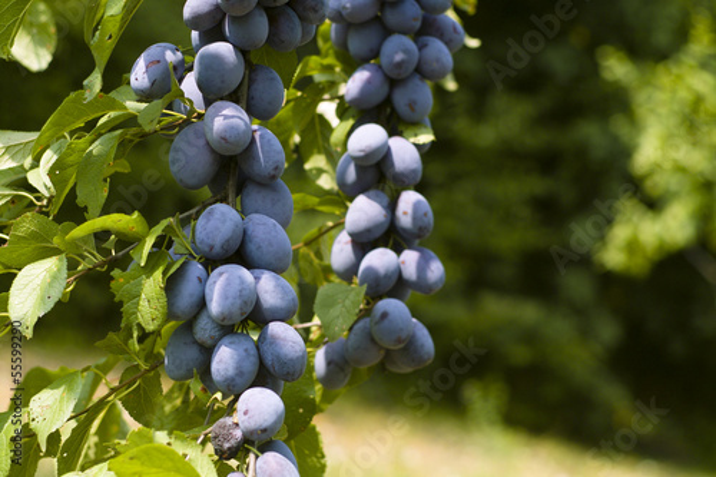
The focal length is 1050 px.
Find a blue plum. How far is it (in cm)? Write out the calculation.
Location: (194, 158)
Endpoints: (191, 125), (195, 189)
Size in the image = √((195 - 191)² + (189 - 125)²) = 64 px
Actual size ≈ 3.9 cm
Distance from the camera = focal length × actual size / size in the image = 1050 × 3.9 / 64 = 64.0 cm
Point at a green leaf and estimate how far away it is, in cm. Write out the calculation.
Location: (75, 116)
Endpoints: (33, 145), (110, 96)
Size in the image = √((110 - 33)² + (145 - 96)²) = 91 px
Actual size ≈ 5.4 cm
Distance from the camera = focal length × actual size / size in the image = 1050 × 5.4 / 91 = 62.3 cm
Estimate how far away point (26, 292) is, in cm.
59.7
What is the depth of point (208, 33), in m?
0.657
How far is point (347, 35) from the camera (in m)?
0.887
